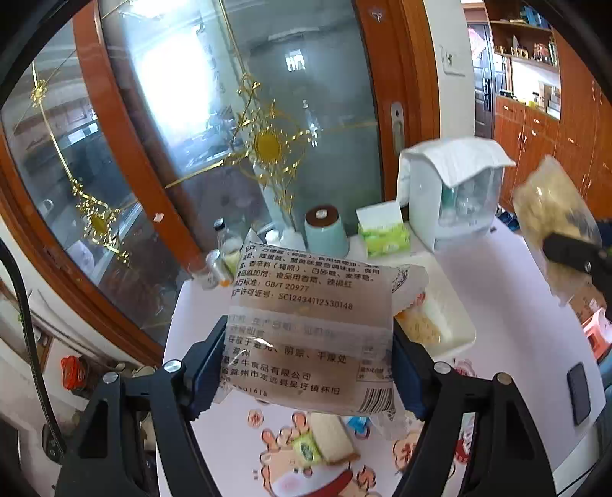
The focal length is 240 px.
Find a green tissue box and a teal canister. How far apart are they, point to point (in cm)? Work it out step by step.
Green tissue box: pixel (383, 233), depth ≈ 59.9 cm
Teal canister: pixel (325, 229), depth ≈ 57.5 cm
Gap in the image plane ≈ 15.6 cm
Depth gap = 59.9 − 57.5 = 2.4 cm
Total distance = √(gap in the image plane² + depth gap²) = √(15.6² + 2.4²) = 15.8 cm
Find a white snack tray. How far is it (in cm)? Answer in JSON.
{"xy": [459, 333], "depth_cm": 38.6}
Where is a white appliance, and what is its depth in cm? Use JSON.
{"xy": [448, 195], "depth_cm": 48.0}
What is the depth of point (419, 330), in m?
0.425
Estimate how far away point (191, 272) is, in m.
0.641
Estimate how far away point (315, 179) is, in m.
0.616
